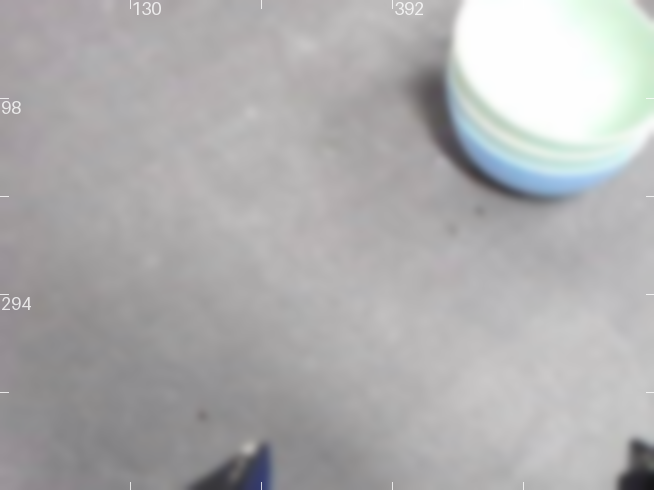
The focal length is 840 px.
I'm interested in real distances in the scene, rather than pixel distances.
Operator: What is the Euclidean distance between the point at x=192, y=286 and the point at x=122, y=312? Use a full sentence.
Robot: Between the point at x=192, y=286 and the point at x=122, y=312, the distance is 4 centimetres.
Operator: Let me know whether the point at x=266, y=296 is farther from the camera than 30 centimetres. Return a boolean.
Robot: true
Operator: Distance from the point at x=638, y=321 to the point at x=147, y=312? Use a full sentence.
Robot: The Euclidean distance from the point at x=147, y=312 to the point at x=638, y=321 measures 30 centimetres.
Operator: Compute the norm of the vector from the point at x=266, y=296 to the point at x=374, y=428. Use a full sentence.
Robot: Measured in 3D, the distance from the point at x=266, y=296 to the point at x=374, y=428 is 11 centimetres.
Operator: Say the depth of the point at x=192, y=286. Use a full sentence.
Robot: Along the camera's viewing axis, the point at x=192, y=286 is 52 centimetres out.
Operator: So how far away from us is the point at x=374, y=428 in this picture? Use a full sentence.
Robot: From the look of it, the point at x=374, y=428 is 47 centimetres from the camera.
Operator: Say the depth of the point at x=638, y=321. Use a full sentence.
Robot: From the look of it, the point at x=638, y=321 is 50 centimetres from the camera.
